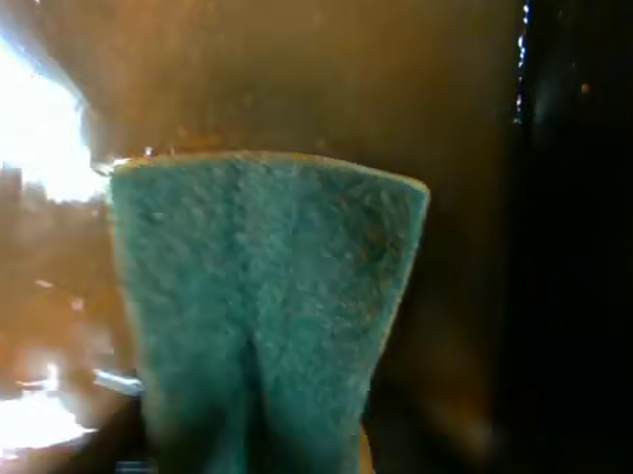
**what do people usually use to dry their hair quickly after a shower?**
a hair dryer

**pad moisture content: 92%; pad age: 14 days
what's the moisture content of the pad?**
92%

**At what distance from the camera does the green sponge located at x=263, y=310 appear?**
8.2 centimeters from the camera.

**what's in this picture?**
a green, rough-textured pad like a sponge or scouring pad is held up close against a shiny brown surface, with bright glare on the left and a dark area on the right.

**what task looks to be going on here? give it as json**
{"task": "wiping or scrubbing a shiny brown surface"}

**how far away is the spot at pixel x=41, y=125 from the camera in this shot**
8.7 centimeters.

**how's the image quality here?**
blurry, with harsh glare on the left

